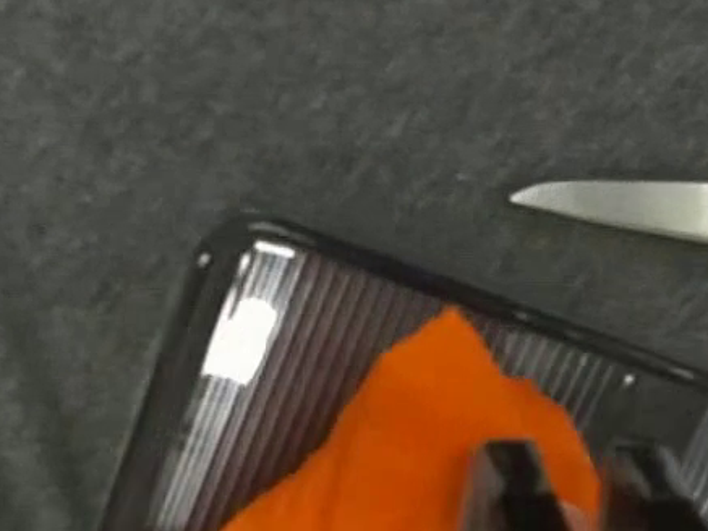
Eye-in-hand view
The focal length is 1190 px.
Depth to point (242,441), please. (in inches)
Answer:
9.8 in
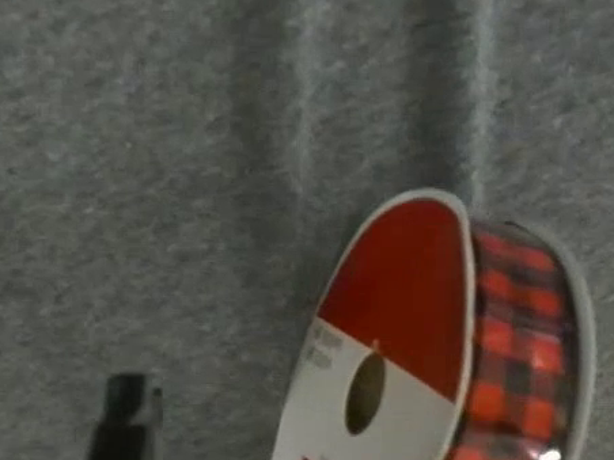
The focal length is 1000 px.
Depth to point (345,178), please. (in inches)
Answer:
10.4 in
